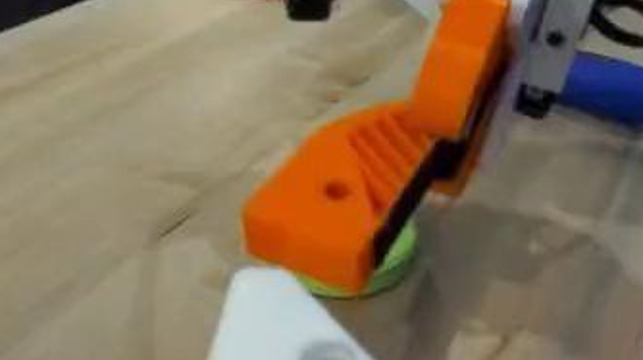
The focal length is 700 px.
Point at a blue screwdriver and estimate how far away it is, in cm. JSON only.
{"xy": [613, 85], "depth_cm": 55.2}
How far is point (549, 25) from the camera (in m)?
0.291
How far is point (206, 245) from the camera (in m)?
0.420
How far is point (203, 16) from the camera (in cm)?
68.8
